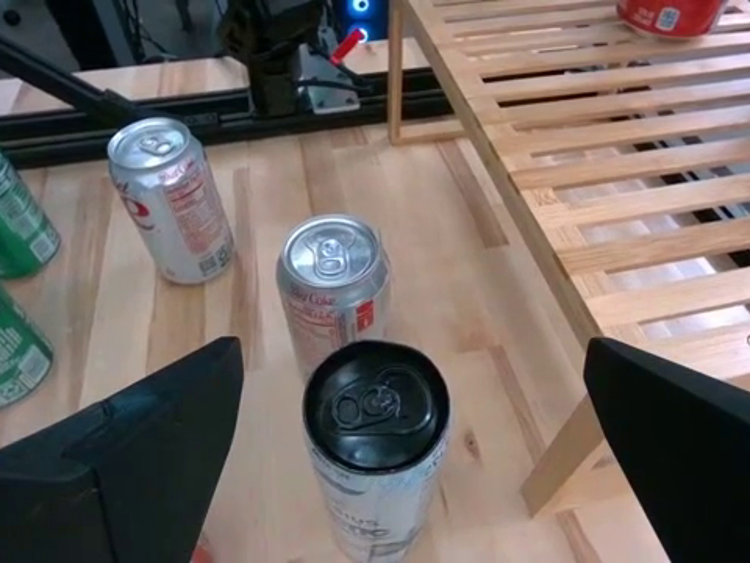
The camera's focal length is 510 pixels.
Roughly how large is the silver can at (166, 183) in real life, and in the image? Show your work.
Real span ≈ 12.8 cm
Edge pixels: (136, 122), (213, 277)
Span in the image = sqrt((213 - 136)^2 + (277 - 122)^2) = 173 px
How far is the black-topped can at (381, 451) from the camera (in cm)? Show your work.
Real span ≈ 4.7 cm
Edge pixels: (310, 451), (444, 451)
Span in the image = 444 - 310 = 134 px
Depth = focal length * real span / span in the image = 510 * 4.7 / 134 = 17.9 cm
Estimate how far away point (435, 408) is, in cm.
18.6
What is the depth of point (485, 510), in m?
0.31
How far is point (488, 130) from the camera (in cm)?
27.7
